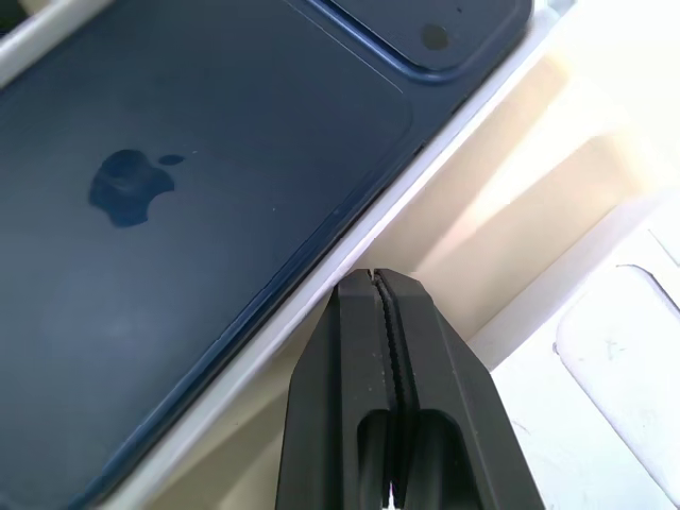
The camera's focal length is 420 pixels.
Input: Which has the larger depth value, the spot at pixel (x=188, y=107) or the spot at pixel (x=367, y=358)?
Output: spot at pixel (x=188, y=107)
Input: Please report the distance between the lens and the spot at pixel (x=32, y=260). (in centimeters) Leave out the unit.
Output: 7.8
Input: Is the spot at pixel (x=233, y=88) at a shallower depth than the spot at pixel (x=422, y=494)? Return a boolean.
Output: False
Input: How far is the spot at pixel (x=51, y=226) from me, looking through this camera? (in centimeters) Leave out the unit.
Output: 7.9
Input: How far apart are the spot at pixel (x=233, y=88) and the spot at pixel (x=422, y=494) in real space, point to point? (in centimeters) Leave out the unit.
Output: 8.2
